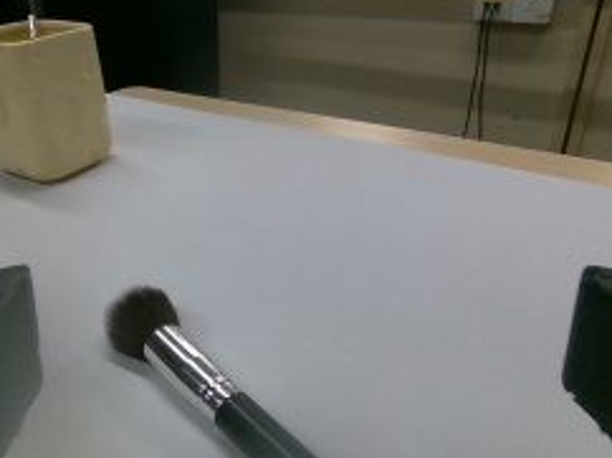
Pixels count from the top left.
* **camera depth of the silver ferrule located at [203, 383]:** 21.8 centimeters.
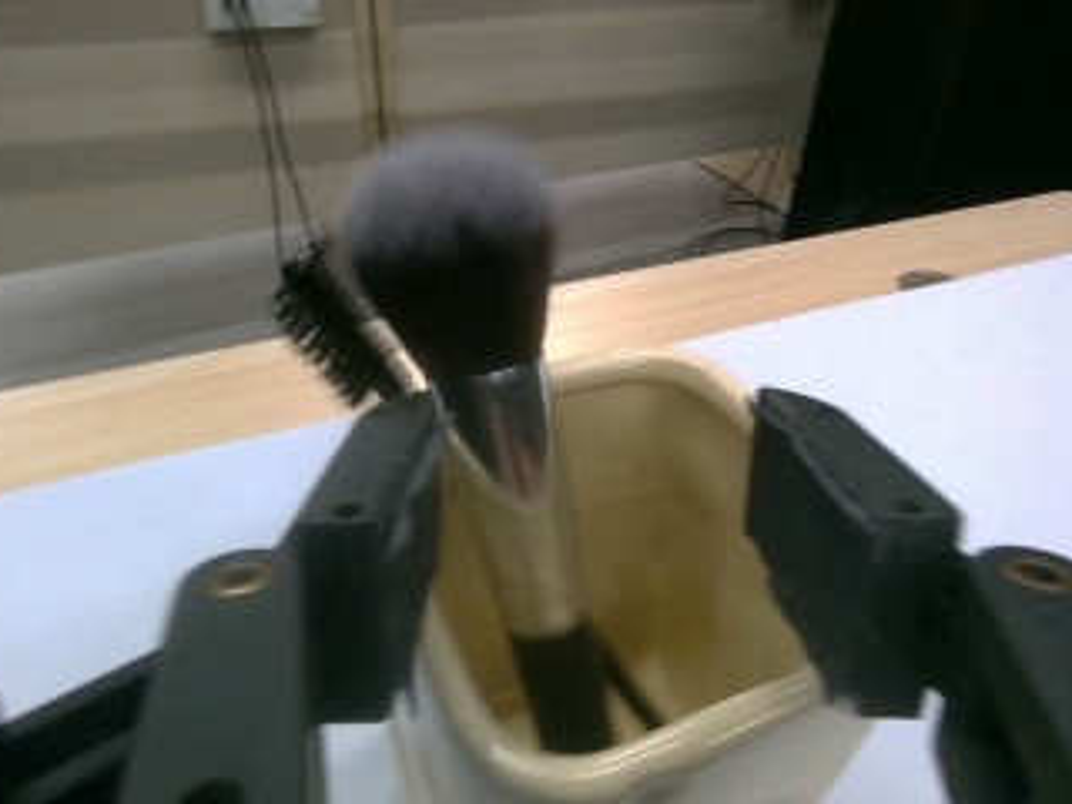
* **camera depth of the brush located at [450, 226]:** 9.3 centimeters.
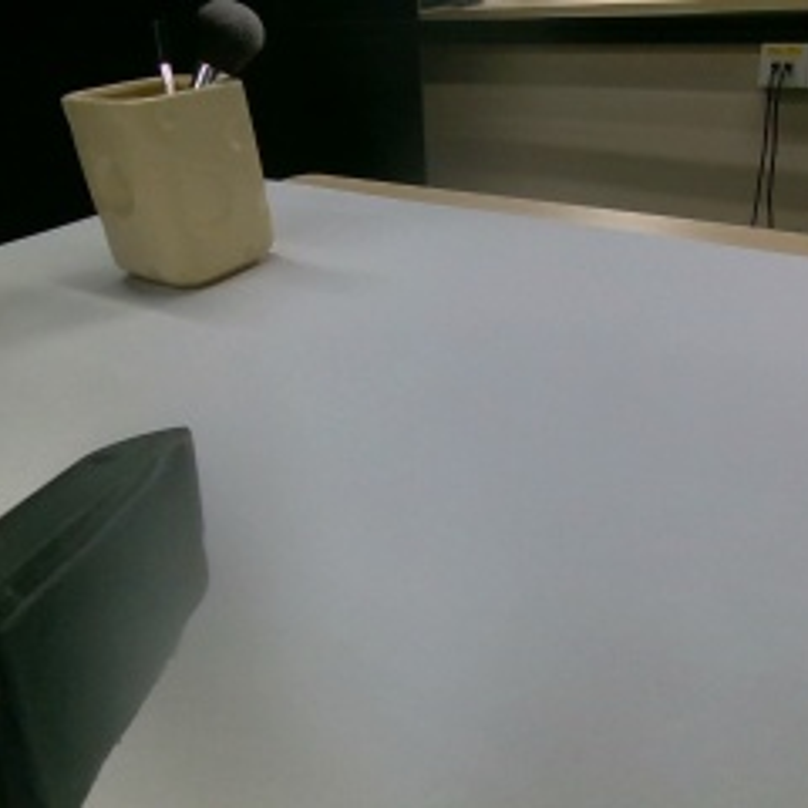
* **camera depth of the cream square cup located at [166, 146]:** 39.6 centimeters.
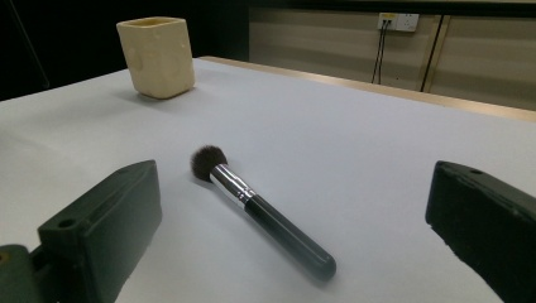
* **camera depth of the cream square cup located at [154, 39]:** 38.2 centimeters.
